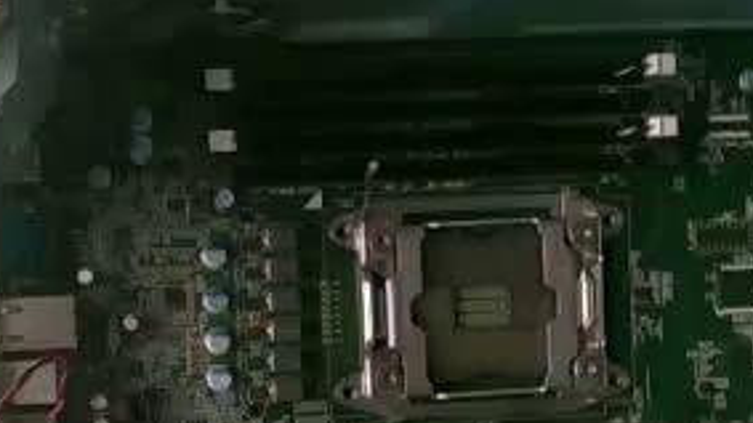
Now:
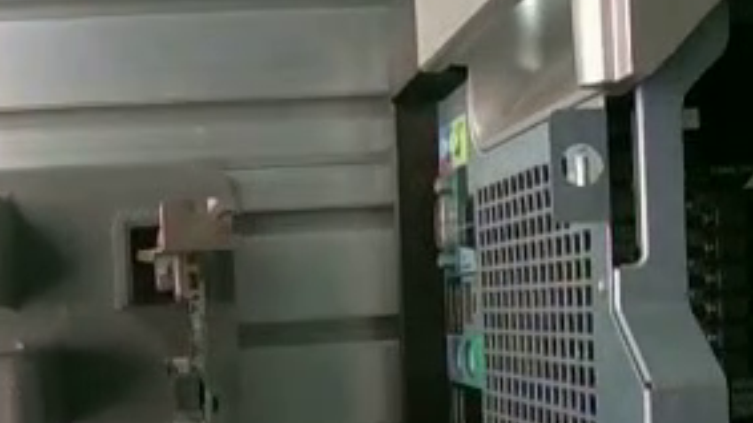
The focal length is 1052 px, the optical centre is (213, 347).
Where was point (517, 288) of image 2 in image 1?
out of view
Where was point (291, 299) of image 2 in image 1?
out of view
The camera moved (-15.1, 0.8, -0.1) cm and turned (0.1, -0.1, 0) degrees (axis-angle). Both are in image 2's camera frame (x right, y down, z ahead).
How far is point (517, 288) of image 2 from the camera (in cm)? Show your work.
In image 1: out of view, so can't triangulate
Estimated depth ~ 28.5 cm
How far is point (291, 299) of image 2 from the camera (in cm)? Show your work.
In image 1: out of view, so can't triangulate
Estimated depth ~ 37.3 cm
